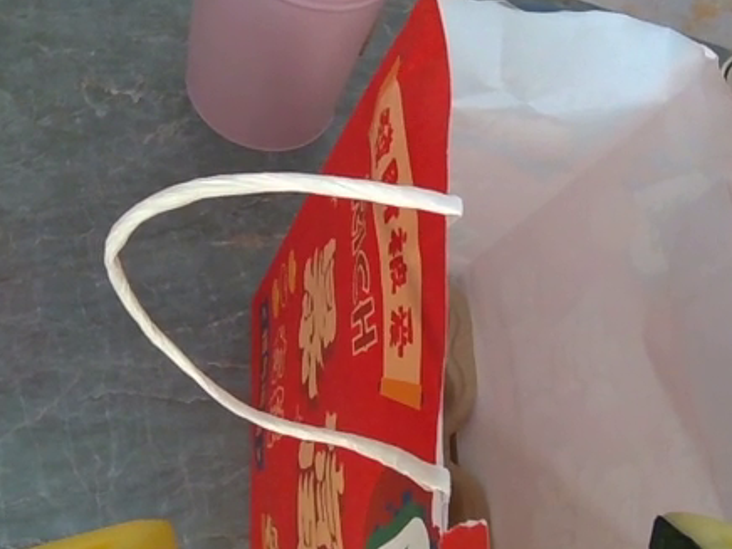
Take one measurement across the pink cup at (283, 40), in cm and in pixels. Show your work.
Actual span ≈ 9.6 cm
Endpoints: (194, 12), (354, 63)
Apparent span = √((354 − 194)² + (63 − 12)²) = 168 px
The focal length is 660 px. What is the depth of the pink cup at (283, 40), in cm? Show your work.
Depth = focal length × actual span ÷ apparent span = 660 × 9.6 ÷ 168 = 37.7 cm
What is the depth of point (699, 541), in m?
0.078
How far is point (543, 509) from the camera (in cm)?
31.2
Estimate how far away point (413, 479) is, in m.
0.147
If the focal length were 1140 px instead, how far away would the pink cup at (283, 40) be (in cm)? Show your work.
Depth = focal length × actual span ÷ apparent span = 1140 × 9.6 ÷ 168 = 65.1 cm
